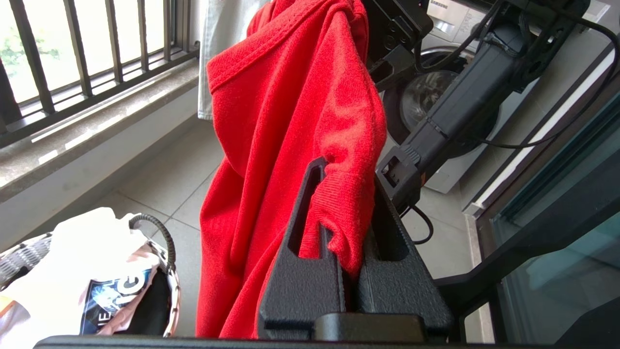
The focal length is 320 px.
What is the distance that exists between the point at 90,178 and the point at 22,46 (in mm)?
401

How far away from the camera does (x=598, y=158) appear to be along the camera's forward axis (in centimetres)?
117.0

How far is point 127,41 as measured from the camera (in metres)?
1.109

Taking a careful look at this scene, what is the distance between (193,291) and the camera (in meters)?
1.017

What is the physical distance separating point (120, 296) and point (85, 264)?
9.7 centimetres

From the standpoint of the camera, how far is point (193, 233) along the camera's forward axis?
3.854 ft

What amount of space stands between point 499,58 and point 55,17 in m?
1.084

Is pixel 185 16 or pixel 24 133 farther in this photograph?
pixel 185 16

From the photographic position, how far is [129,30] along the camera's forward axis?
1.094 meters

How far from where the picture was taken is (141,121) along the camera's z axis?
1.154 m

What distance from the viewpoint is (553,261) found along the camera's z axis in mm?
1306

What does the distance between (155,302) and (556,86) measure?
1600 mm

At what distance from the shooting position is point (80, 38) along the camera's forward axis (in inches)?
35.90

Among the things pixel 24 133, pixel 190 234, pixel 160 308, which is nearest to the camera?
pixel 160 308

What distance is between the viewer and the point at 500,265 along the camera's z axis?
0.714 ft

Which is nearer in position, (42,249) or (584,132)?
(42,249)

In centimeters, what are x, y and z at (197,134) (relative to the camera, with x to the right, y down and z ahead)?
(-54.5, -21.3, 153.1)

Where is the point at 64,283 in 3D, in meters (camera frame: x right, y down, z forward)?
(-0.447, 0.191, 0.570)

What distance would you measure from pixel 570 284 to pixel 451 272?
1.374 ft

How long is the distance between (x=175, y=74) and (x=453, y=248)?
4.857 ft

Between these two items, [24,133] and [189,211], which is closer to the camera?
[24,133]

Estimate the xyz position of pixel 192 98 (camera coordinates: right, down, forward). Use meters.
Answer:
(-0.530, -0.363, 1.415)

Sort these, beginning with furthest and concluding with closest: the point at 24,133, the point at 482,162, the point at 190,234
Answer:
the point at 482,162 > the point at 190,234 > the point at 24,133
